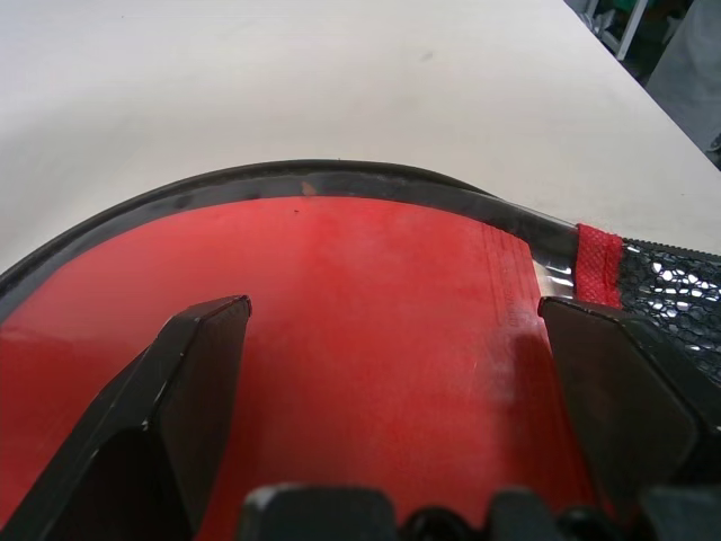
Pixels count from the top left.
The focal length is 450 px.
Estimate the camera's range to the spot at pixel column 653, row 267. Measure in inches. 4.7
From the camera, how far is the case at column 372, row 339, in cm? 10.9
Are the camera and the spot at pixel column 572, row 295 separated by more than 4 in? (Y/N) Y
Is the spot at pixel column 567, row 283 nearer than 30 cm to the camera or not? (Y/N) Y
